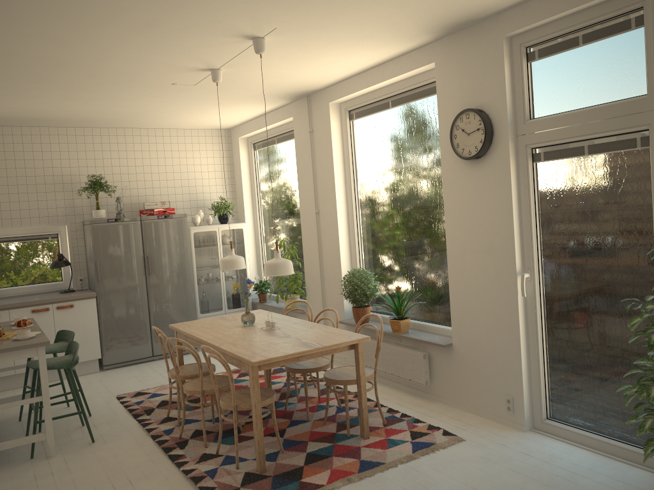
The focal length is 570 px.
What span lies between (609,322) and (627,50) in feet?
5.30

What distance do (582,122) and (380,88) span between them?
215 centimetres

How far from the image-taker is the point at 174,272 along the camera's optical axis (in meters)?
6.97

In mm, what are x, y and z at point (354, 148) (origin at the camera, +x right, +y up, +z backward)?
(281, 930, -5727)

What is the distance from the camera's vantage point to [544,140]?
12.2 feet

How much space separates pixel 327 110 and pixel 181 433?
335cm

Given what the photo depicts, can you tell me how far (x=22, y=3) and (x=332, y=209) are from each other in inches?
134

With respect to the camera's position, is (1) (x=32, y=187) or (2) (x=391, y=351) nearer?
(2) (x=391, y=351)

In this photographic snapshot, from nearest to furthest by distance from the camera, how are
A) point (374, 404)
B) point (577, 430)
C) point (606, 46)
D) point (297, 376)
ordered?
point (606, 46) → point (577, 430) → point (374, 404) → point (297, 376)

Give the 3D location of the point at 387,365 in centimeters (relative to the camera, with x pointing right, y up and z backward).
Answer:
(55, -113, -512)

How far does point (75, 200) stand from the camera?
22.5ft

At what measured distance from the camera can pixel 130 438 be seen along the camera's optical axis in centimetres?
441

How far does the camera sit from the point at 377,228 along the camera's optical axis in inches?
218

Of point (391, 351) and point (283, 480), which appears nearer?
point (283, 480)

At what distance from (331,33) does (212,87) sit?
1.75 meters

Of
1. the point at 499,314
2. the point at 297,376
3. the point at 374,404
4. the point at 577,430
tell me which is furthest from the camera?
the point at 297,376

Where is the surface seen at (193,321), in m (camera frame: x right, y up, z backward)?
(-1.20, -0.72, -5.09)

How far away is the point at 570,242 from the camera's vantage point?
3674 mm

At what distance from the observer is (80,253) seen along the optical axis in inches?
271

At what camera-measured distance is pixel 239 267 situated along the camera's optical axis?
4.73 m

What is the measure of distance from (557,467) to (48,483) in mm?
3251

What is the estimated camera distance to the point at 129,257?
21.9 ft

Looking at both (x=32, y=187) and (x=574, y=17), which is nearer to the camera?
(x=574, y=17)
